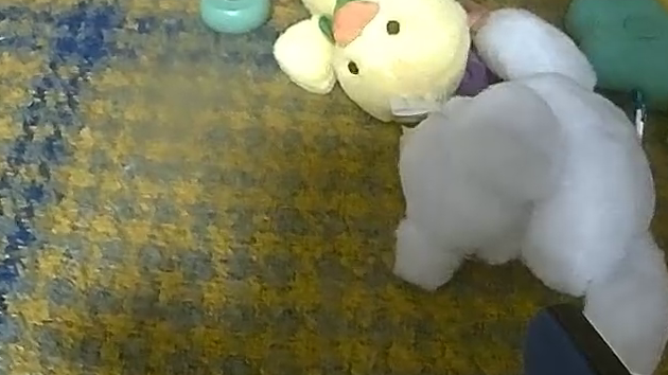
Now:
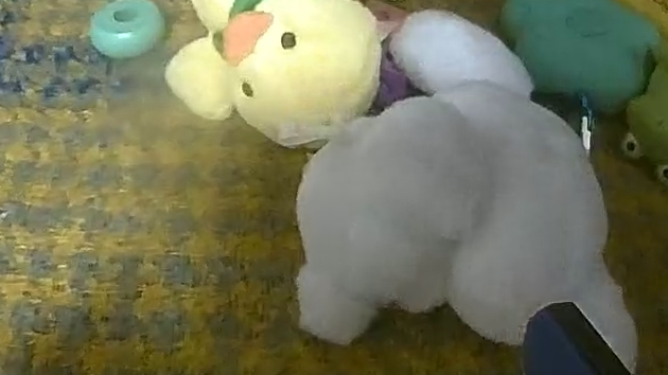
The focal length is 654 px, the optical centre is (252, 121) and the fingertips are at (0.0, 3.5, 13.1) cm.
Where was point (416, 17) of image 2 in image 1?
[498, 13]
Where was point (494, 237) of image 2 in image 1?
[564, 206]
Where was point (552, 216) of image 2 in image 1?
[611, 192]
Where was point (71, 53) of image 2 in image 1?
[181, 25]
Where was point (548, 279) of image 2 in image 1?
[606, 243]
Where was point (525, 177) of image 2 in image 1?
[591, 157]
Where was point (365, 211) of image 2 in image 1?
[459, 177]
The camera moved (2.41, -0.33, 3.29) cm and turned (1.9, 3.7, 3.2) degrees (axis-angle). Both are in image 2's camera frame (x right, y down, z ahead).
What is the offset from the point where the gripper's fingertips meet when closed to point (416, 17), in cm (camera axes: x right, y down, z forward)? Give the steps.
Match in image 1: (498, 13)
Lens distortion: too large to triangulate
Depth: about 22.4 cm
Right of the camera: about 5.8 cm
Down from the camera: about -3.7 cm
Offset = (right, down, depth) - fingertips = (5.8, -3.7, 22.4) - (0.0, 3.5, 13.1) = (5.8, -7.2, 9.3) cm
Between the fingers? no
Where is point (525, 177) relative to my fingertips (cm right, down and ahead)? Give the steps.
Match in image 1: (591, 157)
Lens distortion: too large to triangulate
Depth: about 15.9 cm
Right of the camera: about 7.1 cm
Down from the camera: about 1.5 cm
Offset = (right, down, depth) - fingertips = (7.1, 1.5, 15.9) - (0.0, 3.5, 13.1) = (7.1, -2.0, 2.8) cm
Between the fingers? no
